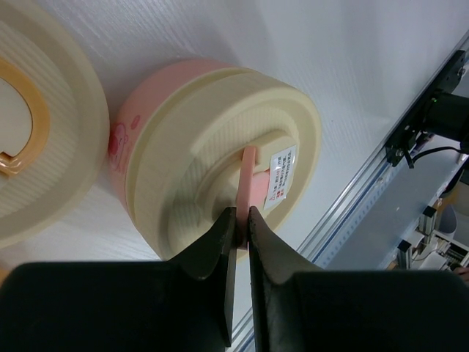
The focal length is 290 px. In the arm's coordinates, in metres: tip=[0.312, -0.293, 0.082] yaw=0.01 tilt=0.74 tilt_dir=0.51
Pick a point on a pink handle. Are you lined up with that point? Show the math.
Pink handle: at (249, 174)
Spot straight below the gripper: (176, 163)
Offset right in the image ≈ 0.002 m
Offset up in the image ≈ 0.024 m, ignoring height (the point only appears below the landing spot because of the viewpoint)
Image right, in the arm's axes = (cos(yaw), sin(yaw)) = (cos(0.01), sin(0.01)) = (1.000, 0.010)
Image up, in the arm's axes = (-sin(yaw), cos(yaw)) = (-0.010, 1.000)
Move = offset right × image right + offset up × image up = 0.002 × (1.000, 0.010) + 0.024 × (-0.010, 1.000) = (0.002, 0.024) m
Goal = tip + move = (0.312, -0.293) + (0.002, 0.024) = (0.314, -0.269) m
Length of the move = √(0.002² + 0.024²) = 0.024 m
Lined up (within 0.02 m)? 0.024 ≥ 0.02, so no
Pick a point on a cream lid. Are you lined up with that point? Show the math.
Cream lid: at (220, 132)
Spot straight below the gripper: (176, 163)
Offset right in the image ≈ -0.009 m, ignoring height (the point only appears right of the landing spot because of the viewpoint)
Offset up in the image ≈ 0.046 m
Image right, in the arm's axes = (cos(yaw), sin(yaw)) = (cos(0.01), sin(0.01)) = (1.000, 0.010)
Image up, in the arm's axes = (-sin(yaw), cos(yaw)) = (-0.010, 1.000)
Move = offset right × image right + offset up × image up = -0.009 × (1.000, 0.010) + 0.046 × (-0.010, 1.000) = (-0.009, 0.046) m
Goal = tip + move = (0.312, -0.293) + (-0.009, 0.046) = (0.303, -0.247) m
Length of the move = √((-0.009)² + 0.046²) = 0.047 m
Lined up (within 0.02 m)? 0.047 ≥ 0.02, so no
